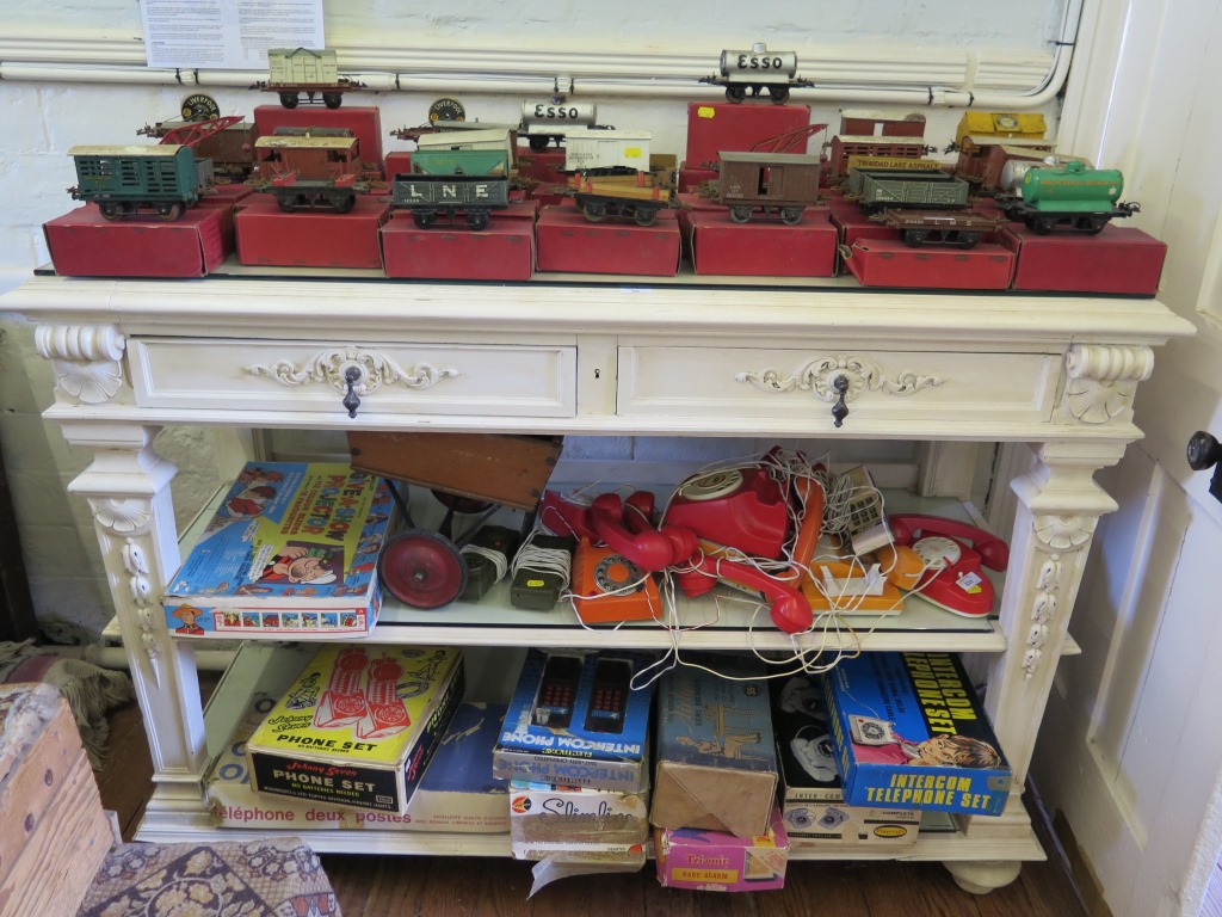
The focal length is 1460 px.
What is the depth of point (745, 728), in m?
1.87
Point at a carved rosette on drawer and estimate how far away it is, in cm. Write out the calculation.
Position in the image: (353, 371)
Edges: (246, 369), (458, 374)
Span in pixels = √((458 − 246)² + (374 − 369)²) = 212 px
Actual span ≈ 23.8 cm
Distance = focal length × actual span ÷ span in pixels = 1460 × 23.8 ÷ 212 = 163.9 cm
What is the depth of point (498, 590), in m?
1.88
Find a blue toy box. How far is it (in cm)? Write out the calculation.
Position in the image: (285, 558)
Edges: (167, 621), (390, 499)
Span in pixels = √((390 − 167)² + (621 − 499)²) = 254 px
Actual span ≈ 31.7 cm
Distance = focal length × actual span ÷ span in pixels = 1460 × 31.7 ÷ 254 = 182.2 cm
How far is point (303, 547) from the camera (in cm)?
185.1
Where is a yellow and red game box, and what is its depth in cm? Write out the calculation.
Position in the image: (358, 726)
Edges: (253, 782), (461, 668)
Span in pixels = √((461 − 253)² + (782 − 668)²) = 237 px
Actual span ≈ 30.3 cm
Distance = focal length × actual span ÷ span in pixels = 1460 × 30.3 ÷ 237 = 186.7 cm
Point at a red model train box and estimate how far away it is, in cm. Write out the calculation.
Position in the image: (139, 244)
Edges: (48, 246), (232, 241)
Span in pixels = √((232 − 48)² + (246 − 241)²) = 184 px
Actual span ≈ 20.1 cm
Distance = focal length × actual span ÷ span in pixels = 1460 × 20.1 ÷ 184 = 159.5 cm
